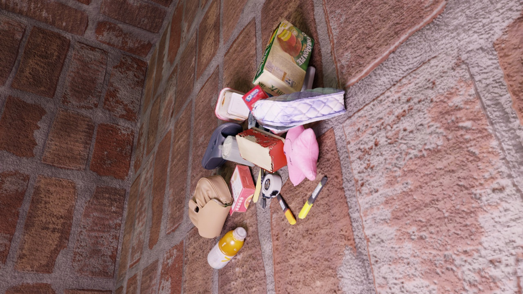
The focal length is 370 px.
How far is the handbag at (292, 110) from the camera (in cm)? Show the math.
Edge pixels: (253, 116), (344, 98)
Actual size across the line of sight ≈ 21.5 cm
Apparent size = sqrt((344 - 253)^2 + (116 - 98)^2) = 93 px
Distance = focal length * actual size / apparent size = 370 * 21.5 / 93 = 85.5 cm
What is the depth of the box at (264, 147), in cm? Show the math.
Edge pixels: (236, 139), (286, 158)
Actual size across the line of sight ≈ 15.2 cm
Apparent size = sqrt((286 - 236)^2 + (158 - 139)^2) = 53 px
Distance = focal length * actual size / apparent size = 370 * 15.2 / 53 = 106.1 cm
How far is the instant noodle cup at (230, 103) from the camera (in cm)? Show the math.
Edge pixels: (229, 87), (229, 121)
Actual size across the line of sight ≈ 11.7 cm
Apparent size = 121 - 87 = 34 px
Distance = focal length * actual size / apparent size = 370 * 11.7 / 34 = 127.3 cm
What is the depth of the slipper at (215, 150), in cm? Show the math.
Edge pixels: (232, 122), (206, 169)
Actual size across the line of sight ≈ 19.6 cm
Apparent size = sqrt((232 - 206)^2 + (169 - 122)^2) = 54 px
Distance = focal length * actual size / apparent size = 370 * 19.6 / 54 = 134.3 cm
